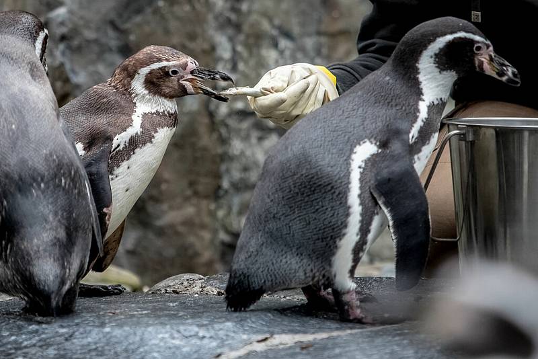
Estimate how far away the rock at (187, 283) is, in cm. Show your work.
Edges: (146, 291), (224, 292)
Actual size ≈ 13.5 cm
Size in pixels = √((224 − 146)² + (292 − 291)²) = 78 px
Focal length ≈ 3310 px
Distance from the camera = focal length × actual size ÷ size in pixels = 3310 × 13.5 ÷ 78 = 572.9 cm
